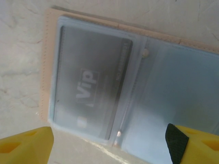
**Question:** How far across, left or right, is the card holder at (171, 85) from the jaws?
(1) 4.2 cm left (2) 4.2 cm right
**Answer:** 2

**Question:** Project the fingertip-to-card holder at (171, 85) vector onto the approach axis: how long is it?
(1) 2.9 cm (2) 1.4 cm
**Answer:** 2

